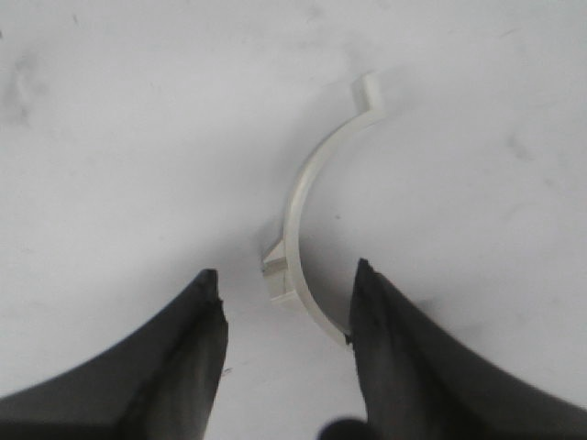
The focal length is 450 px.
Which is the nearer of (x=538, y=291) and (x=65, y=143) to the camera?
(x=65, y=143)

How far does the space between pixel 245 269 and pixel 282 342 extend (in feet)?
0.129

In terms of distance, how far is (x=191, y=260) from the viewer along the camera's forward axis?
210mm

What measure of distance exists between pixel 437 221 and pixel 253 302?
0.097 meters

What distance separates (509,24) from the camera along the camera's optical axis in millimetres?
217

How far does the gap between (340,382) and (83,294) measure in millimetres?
127

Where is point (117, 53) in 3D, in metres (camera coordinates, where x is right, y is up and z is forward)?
(-0.079, 0.065, 0.203)

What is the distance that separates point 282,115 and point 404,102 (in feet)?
0.192

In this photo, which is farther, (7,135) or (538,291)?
(538,291)

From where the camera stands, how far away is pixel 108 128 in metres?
0.205

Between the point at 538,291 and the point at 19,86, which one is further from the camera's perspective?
the point at 538,291

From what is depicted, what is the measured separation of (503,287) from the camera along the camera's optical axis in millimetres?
223

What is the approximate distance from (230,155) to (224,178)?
0.011 meters

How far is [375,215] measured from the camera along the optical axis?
0.216 metres

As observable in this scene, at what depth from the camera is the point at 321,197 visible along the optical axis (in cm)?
21.3

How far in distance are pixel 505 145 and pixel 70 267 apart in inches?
8.39

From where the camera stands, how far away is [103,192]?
20.6cm

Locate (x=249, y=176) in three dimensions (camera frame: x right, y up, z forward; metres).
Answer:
(-0.021, 0.011, 0.211)

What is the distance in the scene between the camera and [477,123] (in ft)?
0.717

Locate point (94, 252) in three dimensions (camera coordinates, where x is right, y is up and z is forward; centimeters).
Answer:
(-9.2, -2.4, 20.7)

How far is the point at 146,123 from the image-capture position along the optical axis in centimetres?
20.6
